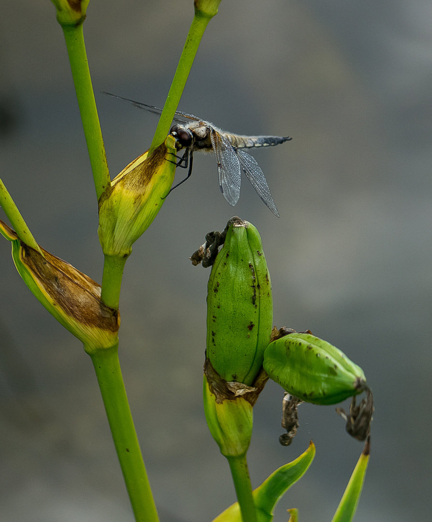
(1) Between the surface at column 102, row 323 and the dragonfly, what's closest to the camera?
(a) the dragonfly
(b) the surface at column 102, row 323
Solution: (b) the surface at column 102, row 323
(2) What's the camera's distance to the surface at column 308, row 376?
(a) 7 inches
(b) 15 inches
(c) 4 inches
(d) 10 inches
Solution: (a) 7 inches
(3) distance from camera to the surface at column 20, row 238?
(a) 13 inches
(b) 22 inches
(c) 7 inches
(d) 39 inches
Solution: (c) 7 inches
